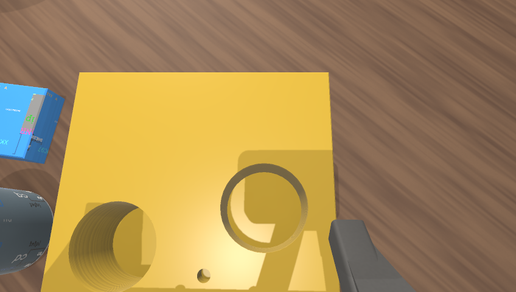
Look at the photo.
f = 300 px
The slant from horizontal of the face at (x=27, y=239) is 90 deg.
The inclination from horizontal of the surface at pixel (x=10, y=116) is 0 deg.
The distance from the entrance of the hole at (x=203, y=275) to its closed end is 1.1 cm.
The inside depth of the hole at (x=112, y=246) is 4.6 cm.
